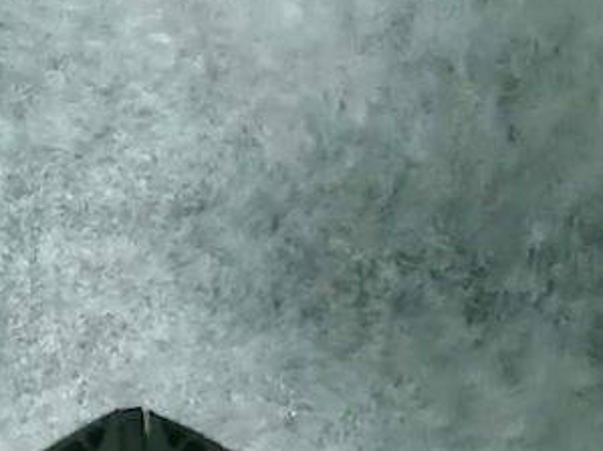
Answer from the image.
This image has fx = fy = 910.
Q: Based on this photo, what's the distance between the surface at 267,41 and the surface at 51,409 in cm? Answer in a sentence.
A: I'd say 8.4 cm.
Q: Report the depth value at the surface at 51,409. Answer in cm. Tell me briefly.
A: Approximately 17.5 cm.
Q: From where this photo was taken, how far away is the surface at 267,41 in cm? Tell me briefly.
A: About 17.7 cm.
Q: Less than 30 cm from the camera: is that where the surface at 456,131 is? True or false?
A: True.
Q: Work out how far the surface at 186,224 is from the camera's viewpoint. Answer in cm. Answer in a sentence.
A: It's about 17.7 cm away.
